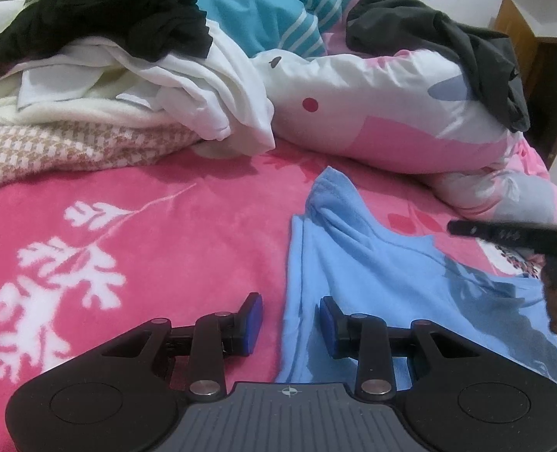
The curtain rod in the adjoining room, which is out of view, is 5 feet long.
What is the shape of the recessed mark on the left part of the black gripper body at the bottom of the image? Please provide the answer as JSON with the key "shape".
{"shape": "round"}
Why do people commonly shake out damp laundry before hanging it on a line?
Shaking out damp laundry helps to reduce wrinkles as it dries.
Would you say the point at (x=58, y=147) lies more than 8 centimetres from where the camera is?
Yes.
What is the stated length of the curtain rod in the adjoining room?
5 feet
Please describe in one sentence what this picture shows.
A black gripper is positioned over a light blue piece of fabric lying on a pink and white patterned bed cover, with heaps of cloth and bedding behind it and another gripper at the right.
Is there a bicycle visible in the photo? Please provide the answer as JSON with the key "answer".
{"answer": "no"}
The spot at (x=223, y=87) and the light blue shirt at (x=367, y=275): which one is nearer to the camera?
It's the light blue shirt at (x=367, y=275).
